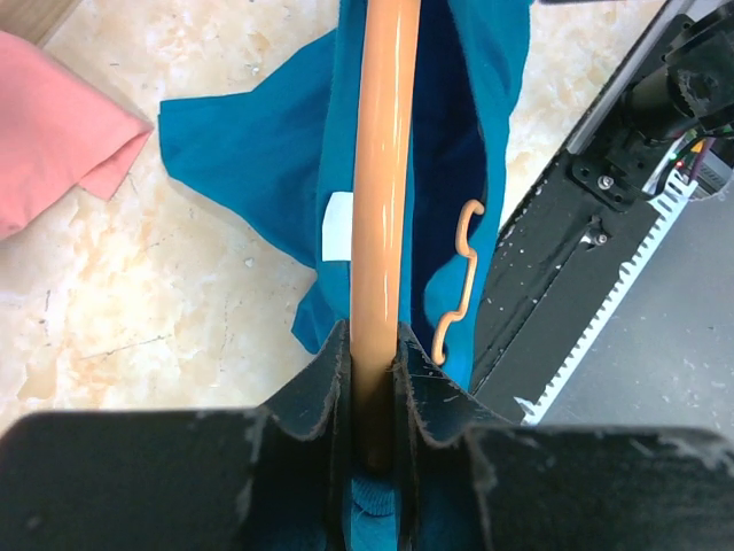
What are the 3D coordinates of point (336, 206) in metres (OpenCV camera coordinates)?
(-0.013, -0.025, 0.158)

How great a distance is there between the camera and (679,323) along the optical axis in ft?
1.42

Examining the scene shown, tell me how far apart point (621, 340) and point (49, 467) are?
1.560ft

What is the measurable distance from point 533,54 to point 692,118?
0.15 meters

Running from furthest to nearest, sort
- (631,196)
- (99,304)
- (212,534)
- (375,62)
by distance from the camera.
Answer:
(631,196)
(99,304)
(375,62)
(212,534)

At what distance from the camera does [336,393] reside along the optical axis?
3.53 inches

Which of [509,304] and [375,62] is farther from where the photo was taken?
[509,304]

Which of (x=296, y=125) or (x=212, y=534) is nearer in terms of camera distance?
(x=212, y=534)

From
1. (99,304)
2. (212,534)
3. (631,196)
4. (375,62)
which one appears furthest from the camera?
(631,196)

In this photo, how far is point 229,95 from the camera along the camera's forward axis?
393 millimetres

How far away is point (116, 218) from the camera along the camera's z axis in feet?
1.26

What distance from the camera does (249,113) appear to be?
0.39m

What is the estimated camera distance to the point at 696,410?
0.43 meters

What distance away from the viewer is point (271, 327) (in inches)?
15.63

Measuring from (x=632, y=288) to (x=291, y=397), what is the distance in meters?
0.43

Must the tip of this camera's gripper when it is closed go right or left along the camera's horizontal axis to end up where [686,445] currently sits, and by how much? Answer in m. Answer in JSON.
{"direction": "right", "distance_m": 0.022}

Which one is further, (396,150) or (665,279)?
(665,279)

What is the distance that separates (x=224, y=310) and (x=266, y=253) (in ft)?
0.20

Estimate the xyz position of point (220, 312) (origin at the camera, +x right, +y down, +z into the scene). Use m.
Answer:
(-0.133, 0.032, 0.393)

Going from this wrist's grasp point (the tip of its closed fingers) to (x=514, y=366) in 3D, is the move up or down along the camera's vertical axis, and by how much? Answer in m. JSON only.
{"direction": "down", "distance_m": 0.065}

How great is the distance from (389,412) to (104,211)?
0.37 meters

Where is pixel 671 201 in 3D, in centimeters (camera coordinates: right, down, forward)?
(29.3, -7.3, 43.6)

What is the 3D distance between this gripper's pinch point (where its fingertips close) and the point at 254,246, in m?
0.27

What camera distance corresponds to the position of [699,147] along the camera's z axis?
17.39 inches

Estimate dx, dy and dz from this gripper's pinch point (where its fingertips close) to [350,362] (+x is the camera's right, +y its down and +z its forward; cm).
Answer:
(-0.7, 0.2, -3.8)

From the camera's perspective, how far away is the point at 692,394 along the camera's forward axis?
432 millimetres

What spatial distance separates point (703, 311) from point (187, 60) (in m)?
0.54
